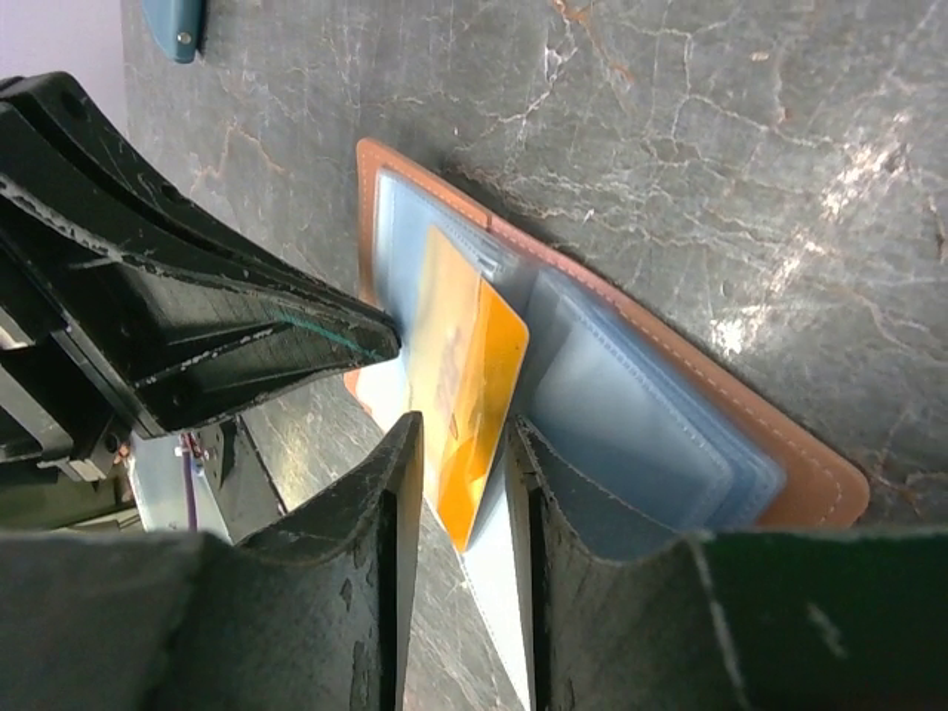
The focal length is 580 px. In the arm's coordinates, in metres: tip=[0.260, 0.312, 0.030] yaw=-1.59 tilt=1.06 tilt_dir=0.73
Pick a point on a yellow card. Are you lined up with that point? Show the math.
Yellow card: at (468, 336)
Where the gripper would land if lowered vertically: (481, 421)
Gap right in the image ≈ -0.003 m
Gap up in the image ≈ 0.023 m
Image right, in the arm's axes = (cos(yaw), sin(yaw)) = (cos(-1.59), sin(-1.59)) = (-0.019, -1.000)
Image up, in the arm's axes = (-sin(yaw), cos(yaw)) = (1.000, -0.019)
Move = gap right × image right + gap up × image up = -0.003 × (-0.019, -1.000) + 0.023 × (1.000, -0.019) = (0.023, 0.003) m
Goal = tip + move = (0.260, 0.312) + (0.023, 0.003) = (0.283, 0.315) m
Length of the move = √(0.023² + 0.003²) = 0.023 m
Lined up (within 0.02 m)? 0.023 ≥ 0.02, so no
